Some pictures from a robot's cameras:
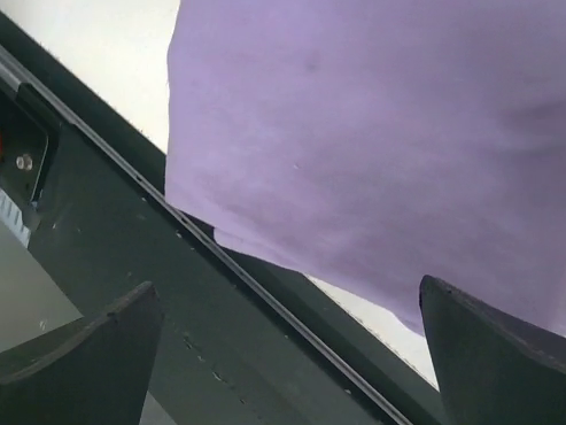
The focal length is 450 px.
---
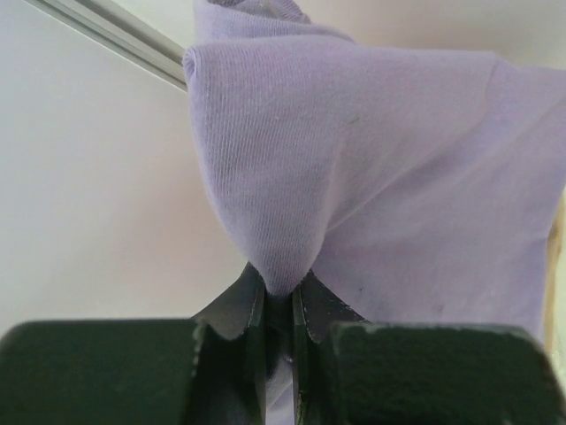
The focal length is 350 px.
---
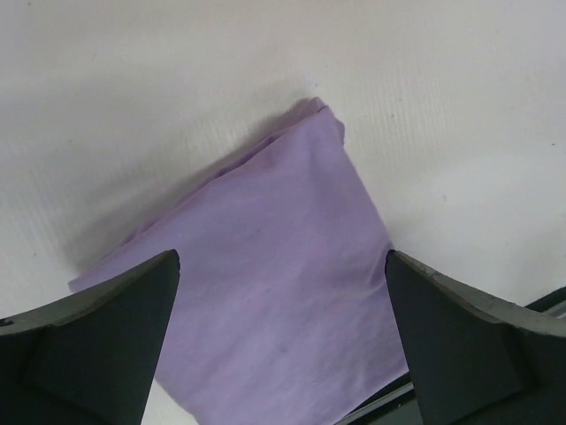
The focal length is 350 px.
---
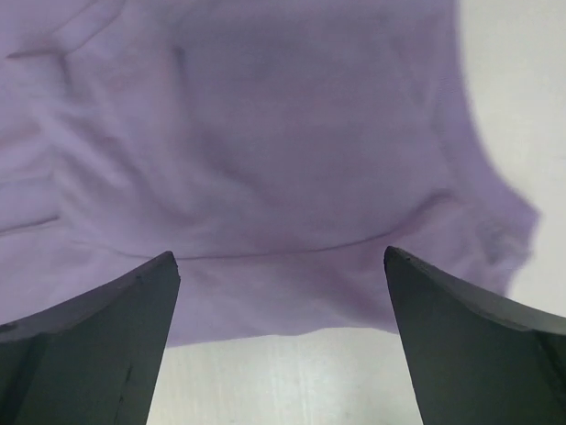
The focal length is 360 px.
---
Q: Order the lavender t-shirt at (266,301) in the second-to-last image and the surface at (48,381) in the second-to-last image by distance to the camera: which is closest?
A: The surface at (48,381) in the second-to-last image is the nearer one.
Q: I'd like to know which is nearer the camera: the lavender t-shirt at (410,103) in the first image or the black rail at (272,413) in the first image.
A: That would be the lavender t-shirt.
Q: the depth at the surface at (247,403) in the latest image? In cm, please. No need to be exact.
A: Maybe 25 centimeters.
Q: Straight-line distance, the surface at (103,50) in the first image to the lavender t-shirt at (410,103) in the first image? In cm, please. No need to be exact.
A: approx 23 centimeters
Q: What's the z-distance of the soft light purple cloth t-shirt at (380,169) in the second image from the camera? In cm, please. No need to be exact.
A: It's about 13 centimeters away.
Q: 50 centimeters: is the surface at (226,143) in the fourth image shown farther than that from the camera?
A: No
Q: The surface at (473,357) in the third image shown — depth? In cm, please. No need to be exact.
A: Looks like 8 centimeters.
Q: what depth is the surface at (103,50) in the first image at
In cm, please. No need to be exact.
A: 33 centimeters from the camera.
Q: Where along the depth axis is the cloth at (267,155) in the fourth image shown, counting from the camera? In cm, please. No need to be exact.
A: It's roughly 21 centimeters from the lens.
